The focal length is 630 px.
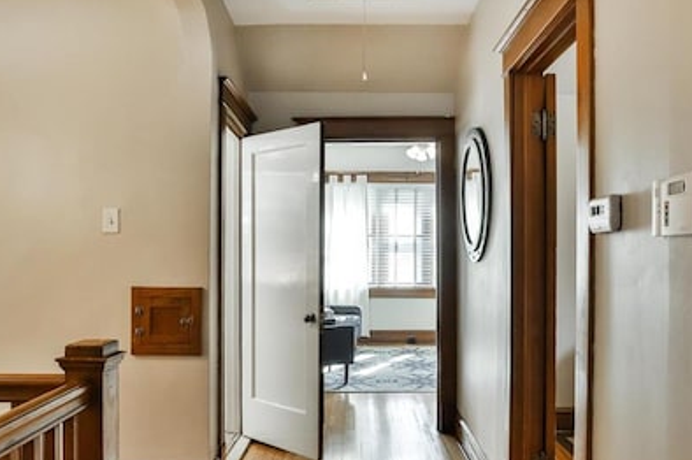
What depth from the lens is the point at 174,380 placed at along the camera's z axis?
3.11 meters

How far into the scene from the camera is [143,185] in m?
3.16

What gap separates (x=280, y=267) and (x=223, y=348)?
61 cm

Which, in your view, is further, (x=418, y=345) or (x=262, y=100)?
(x=418, y=345)

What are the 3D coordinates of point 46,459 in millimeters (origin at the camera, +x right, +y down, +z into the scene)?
(-826, 632, 1701)

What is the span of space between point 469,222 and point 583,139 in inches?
68.3

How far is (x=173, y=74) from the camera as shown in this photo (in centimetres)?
319

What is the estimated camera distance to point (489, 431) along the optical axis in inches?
121

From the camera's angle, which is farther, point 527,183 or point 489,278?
point 489,278

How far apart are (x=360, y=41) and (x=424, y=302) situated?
17.9 ft

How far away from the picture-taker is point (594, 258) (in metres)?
1.76

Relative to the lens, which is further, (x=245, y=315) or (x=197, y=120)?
(x=245, y=315)

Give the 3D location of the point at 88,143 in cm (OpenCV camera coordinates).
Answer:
(-127, -42, 317)

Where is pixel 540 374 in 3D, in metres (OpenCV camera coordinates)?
(0.80, 0.60, 2.57)

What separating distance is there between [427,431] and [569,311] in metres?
1.32

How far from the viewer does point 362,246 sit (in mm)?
8801

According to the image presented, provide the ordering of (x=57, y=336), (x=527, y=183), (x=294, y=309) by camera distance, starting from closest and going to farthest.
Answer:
(x=527, y=183), (x=57, y=336), (x=294, y=309)

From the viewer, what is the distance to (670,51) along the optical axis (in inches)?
53.0

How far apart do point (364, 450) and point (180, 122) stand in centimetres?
219

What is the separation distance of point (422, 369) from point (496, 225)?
163 inches

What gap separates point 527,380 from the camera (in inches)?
101

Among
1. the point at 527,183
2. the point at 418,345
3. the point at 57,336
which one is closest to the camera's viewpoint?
the point at 527,183

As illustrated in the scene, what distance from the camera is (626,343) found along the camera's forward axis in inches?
60.3
